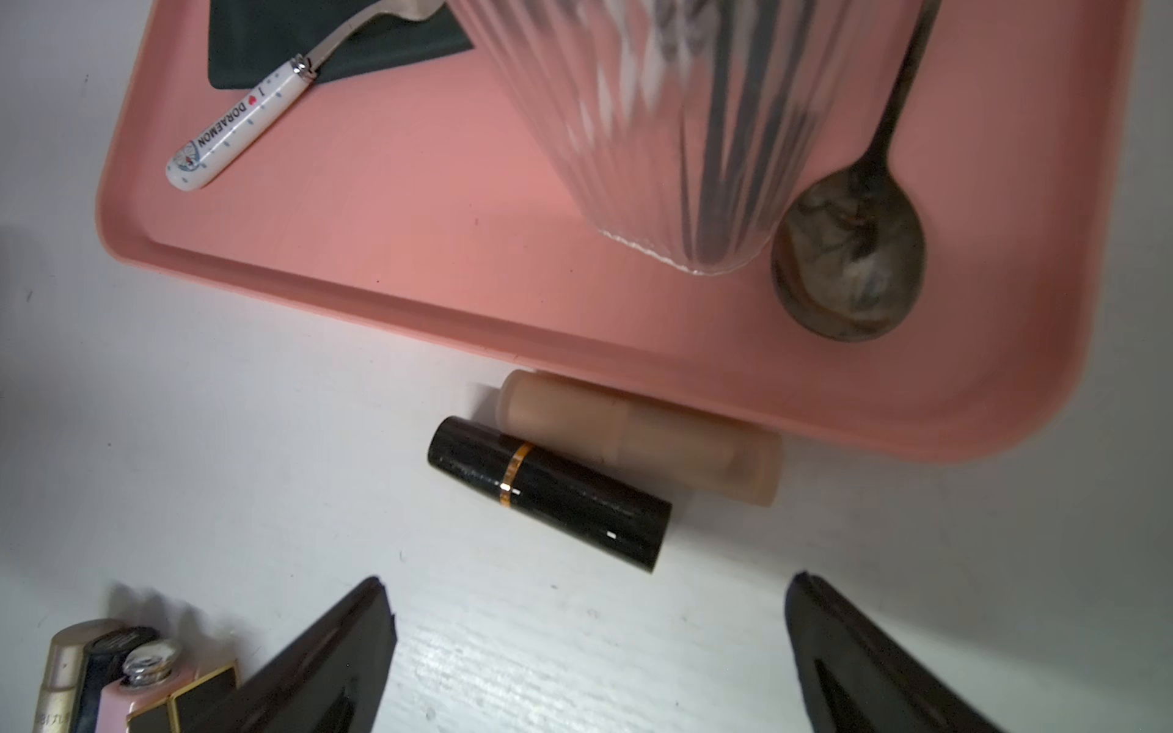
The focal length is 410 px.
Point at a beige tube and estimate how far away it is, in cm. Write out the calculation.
Position in the image: (666, 441)
Edge pixels: (498, 400), (779, 471)
Size in pixels = sqrt((779 - 498)^2 + (471 - 400)^2) = 290 px
True size ≈ 8.6 cm
Distance from the camera = focal length * true size / size in pixels = 410 * 8.6 / 290 = 12.2 cm
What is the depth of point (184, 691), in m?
0.149
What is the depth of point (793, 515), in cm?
12.3
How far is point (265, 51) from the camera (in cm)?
18.4
